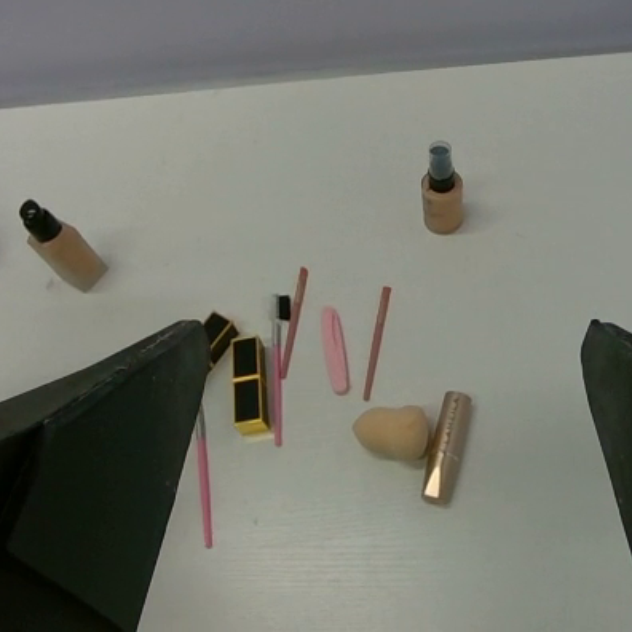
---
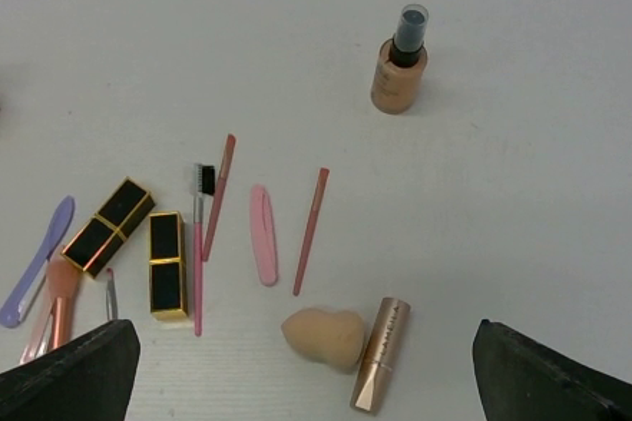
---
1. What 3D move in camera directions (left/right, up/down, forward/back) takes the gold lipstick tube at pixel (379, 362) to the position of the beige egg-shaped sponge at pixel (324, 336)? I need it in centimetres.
Left 3.7 cm, then up 2.0 cm, then back 1.0 cm.
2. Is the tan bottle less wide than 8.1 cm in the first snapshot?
Yes.
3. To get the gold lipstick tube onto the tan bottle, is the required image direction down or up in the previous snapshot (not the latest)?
Up.
